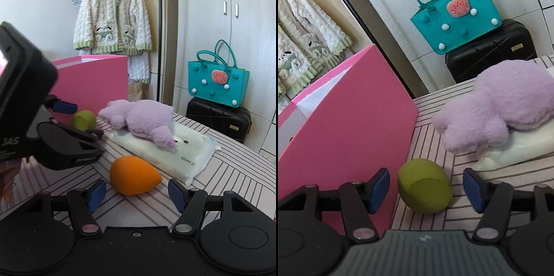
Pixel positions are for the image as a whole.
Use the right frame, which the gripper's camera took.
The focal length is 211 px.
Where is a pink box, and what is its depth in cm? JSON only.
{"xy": [350, 130], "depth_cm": 16.0}
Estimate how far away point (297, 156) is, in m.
0.11
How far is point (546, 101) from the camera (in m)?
0.13
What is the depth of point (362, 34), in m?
1.06
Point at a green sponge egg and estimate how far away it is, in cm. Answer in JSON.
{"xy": [425, 189], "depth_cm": 14.2}
